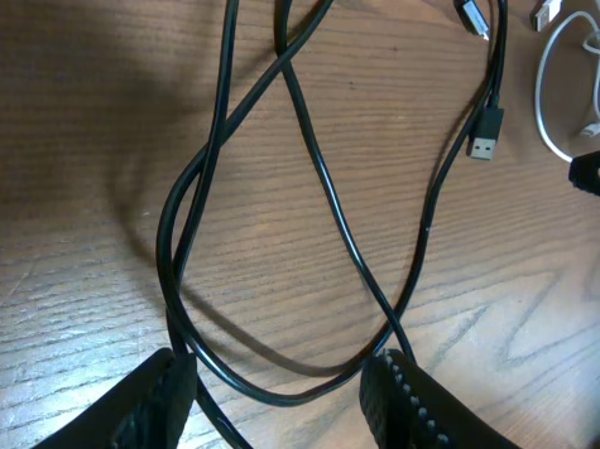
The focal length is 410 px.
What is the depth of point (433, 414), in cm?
6.4
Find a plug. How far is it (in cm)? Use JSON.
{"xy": [485, 133], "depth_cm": 25.4}
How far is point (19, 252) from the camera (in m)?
0.130
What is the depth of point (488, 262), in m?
0.277
